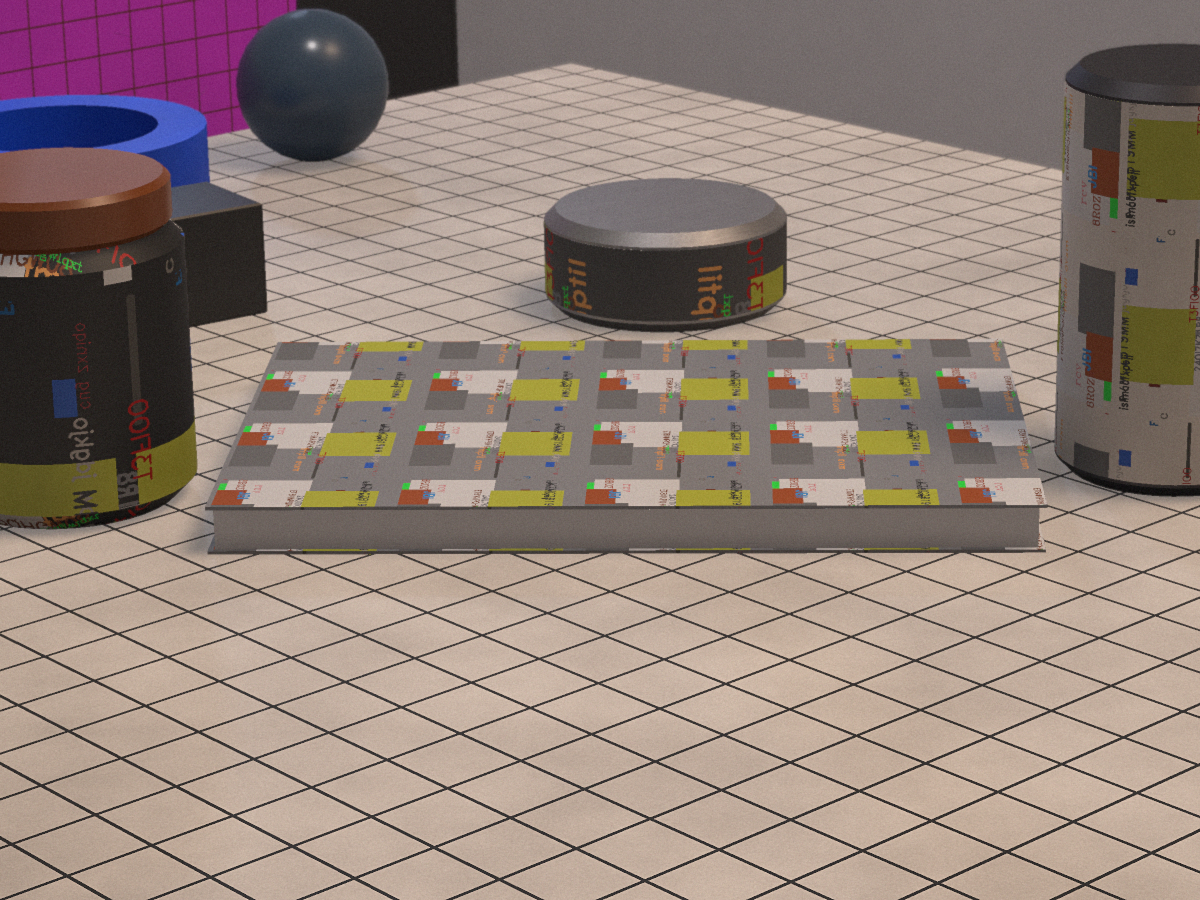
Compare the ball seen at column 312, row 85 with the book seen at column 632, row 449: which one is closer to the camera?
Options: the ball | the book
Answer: the book
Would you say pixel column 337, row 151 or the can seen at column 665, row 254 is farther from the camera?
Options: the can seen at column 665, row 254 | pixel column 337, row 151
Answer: pixel column 337, row 151
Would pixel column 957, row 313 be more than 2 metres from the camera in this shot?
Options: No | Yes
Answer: No
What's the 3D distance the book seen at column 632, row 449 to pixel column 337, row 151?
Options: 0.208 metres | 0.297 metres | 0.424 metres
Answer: 0.424 metres
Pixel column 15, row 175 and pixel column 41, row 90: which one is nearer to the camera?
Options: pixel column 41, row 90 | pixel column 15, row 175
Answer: pixel column 15, row 175
